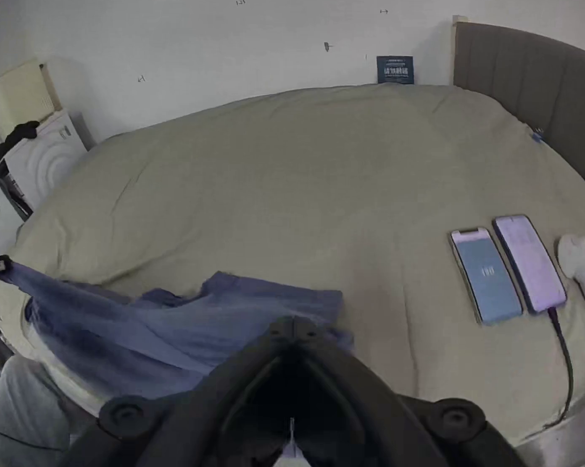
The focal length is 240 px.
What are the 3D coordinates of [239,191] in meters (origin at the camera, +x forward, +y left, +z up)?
(0.446, 0.102, 0.081)

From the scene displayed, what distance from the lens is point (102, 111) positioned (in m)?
1.061

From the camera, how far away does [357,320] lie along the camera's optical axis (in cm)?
25.2

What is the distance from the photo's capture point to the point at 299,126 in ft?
1.979

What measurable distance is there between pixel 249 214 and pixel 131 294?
0.240 metres

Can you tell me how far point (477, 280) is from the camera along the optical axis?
0.240m

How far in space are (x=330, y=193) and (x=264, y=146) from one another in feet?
0.828

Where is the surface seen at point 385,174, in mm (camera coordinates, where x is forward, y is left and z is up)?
(402, -168, 106)

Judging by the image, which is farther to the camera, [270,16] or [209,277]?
[270,16]

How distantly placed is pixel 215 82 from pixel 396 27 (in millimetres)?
888

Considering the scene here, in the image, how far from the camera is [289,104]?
2.552 ft

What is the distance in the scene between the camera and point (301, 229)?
35.5 centimetres

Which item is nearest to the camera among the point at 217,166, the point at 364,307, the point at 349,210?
the point at 364,307

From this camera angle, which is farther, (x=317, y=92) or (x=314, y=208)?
(x=317, y=92)

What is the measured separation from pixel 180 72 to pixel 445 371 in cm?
139.5

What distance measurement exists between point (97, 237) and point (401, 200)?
2.064ft

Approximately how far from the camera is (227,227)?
0.384 metres

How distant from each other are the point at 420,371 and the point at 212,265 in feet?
0.980

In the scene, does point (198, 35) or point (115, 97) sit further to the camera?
point (115, 97)

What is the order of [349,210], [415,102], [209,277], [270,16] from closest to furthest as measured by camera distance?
[209,277], [349,210], [415,102], [270,16]

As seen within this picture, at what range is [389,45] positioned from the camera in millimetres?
776

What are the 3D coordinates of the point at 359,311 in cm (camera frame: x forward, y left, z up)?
(25.9, -7.6, -9.1)

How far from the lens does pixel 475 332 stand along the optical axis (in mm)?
202
